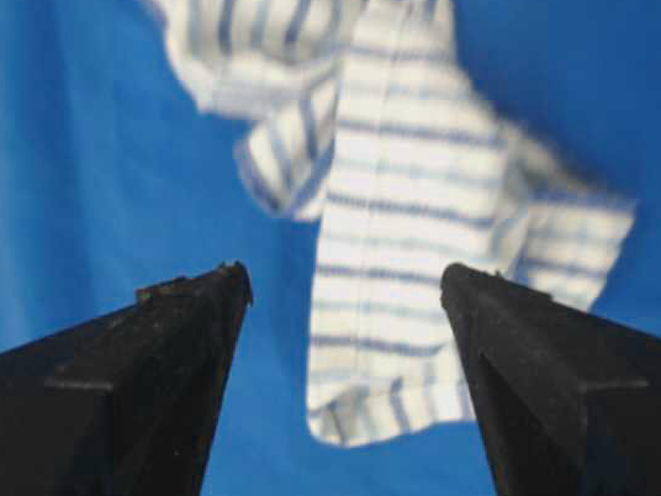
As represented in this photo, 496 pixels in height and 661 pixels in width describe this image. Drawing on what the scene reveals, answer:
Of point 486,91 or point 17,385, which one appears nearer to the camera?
point 17,385

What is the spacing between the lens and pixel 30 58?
321mm

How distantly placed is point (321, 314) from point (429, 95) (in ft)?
0.299

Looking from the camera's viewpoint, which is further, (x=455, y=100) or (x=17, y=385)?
(x=455, y=100)

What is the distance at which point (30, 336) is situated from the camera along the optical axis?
31.4 cm

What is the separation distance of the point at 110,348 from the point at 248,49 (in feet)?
0.767

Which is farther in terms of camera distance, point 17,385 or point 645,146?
point 645,146

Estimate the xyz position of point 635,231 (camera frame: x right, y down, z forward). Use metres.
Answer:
(0.124, -0.007, 0.324)

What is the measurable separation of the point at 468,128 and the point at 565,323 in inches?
7.41

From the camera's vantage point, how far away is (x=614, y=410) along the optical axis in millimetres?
78

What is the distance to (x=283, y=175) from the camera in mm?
303

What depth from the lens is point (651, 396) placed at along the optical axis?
0.265 feet

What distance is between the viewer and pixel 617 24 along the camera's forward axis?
0.329 m

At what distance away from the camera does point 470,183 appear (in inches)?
11.31

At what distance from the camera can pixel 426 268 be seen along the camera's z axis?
30.4 centimetres

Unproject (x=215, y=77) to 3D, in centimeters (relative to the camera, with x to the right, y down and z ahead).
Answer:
(-4.5, -6.6, 31.3)

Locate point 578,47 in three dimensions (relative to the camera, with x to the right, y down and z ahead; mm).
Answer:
(102, -82, 328)

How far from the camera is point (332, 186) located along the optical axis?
304 millimetres

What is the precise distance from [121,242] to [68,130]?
0.049 m

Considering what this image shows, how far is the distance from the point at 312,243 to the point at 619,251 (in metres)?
0.125

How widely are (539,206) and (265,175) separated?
104 mm
